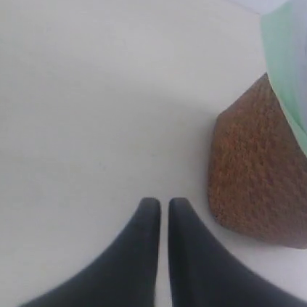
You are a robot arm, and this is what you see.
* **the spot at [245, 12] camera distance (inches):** 26.0
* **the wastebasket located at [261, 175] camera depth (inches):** 13.2
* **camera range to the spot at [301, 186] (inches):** 11.6
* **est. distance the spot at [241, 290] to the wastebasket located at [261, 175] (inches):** 11.1
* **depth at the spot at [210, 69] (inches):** 21.9
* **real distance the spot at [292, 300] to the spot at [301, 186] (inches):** 9.9
